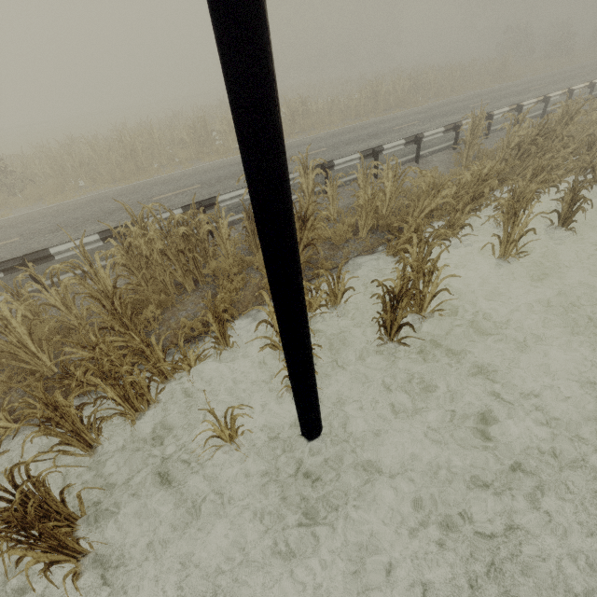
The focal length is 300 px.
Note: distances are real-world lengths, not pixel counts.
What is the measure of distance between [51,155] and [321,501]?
1881 centimetres

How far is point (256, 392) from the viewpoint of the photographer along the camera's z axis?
4.90 meters

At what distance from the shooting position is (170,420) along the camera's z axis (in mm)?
4660

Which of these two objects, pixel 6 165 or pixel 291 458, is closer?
pixel 291 458

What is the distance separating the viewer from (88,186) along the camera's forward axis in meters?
14.3

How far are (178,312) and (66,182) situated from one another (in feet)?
46.0

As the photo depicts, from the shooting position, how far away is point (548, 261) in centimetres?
690

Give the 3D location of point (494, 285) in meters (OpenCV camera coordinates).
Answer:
(4.26, -0.27, 6.47)

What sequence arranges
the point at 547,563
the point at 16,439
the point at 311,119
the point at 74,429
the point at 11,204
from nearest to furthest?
the point at 547,563 < the point at 74,429 < the point at 16,439 < the point at 11,204 < the point at 311,119

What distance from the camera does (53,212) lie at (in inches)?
435

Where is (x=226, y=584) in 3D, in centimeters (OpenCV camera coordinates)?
(-76, 299, 312)

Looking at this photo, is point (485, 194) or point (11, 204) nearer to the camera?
point (485, 194)

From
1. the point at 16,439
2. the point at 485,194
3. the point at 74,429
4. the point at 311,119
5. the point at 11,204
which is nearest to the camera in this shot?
the point at 74,429

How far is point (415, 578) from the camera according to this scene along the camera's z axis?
3010 millimetres

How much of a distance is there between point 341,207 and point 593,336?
245 inches

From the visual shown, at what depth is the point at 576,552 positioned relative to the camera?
3.04 metres

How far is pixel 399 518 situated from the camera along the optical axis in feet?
11.2

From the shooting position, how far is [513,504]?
3.40m

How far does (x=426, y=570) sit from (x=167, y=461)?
11.1ft

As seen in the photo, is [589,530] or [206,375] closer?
[589,530]
